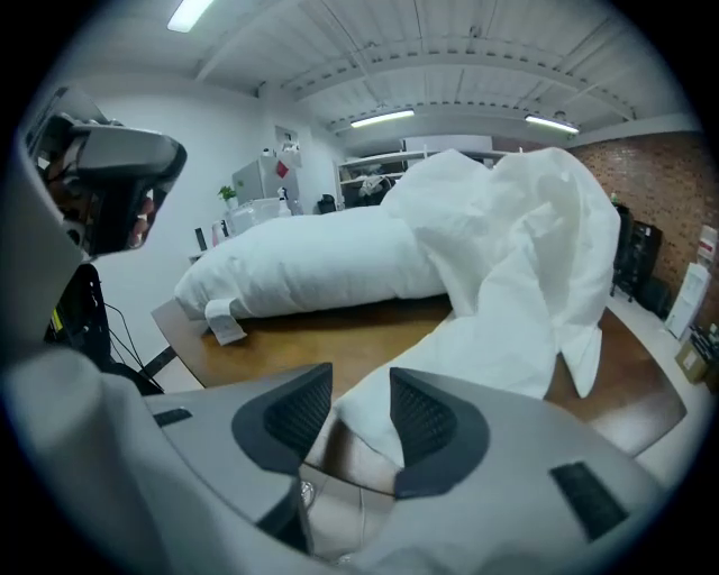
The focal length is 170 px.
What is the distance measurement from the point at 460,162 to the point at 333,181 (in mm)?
3826

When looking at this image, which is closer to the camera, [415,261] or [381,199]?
[415,261]

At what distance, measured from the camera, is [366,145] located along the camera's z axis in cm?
353.3

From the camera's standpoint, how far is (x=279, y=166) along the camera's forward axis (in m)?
1.410

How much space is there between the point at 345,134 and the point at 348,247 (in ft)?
15.595

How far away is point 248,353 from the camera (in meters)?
0.182

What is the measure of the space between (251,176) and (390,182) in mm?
1649

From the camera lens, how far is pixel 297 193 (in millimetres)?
1722

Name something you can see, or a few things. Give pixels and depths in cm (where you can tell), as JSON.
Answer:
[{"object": "cloth", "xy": [528, 259]}, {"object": "pillow", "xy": [327, 264], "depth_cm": 19.6}, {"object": "white label", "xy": [224, 325], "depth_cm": 18.8}]

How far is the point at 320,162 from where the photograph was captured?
2816mm

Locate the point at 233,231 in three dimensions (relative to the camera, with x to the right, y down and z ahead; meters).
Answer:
(-0.984, -0.414, 1.069)

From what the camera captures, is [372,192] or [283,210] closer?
[283,210]

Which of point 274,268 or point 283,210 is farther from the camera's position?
point 283,210

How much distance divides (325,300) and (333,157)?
4.193m

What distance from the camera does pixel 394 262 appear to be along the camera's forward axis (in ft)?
0.642

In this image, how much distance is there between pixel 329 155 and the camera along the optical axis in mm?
3076

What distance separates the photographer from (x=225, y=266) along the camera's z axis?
20.2 centimetres

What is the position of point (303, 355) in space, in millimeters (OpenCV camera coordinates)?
(-66, 78, 177)
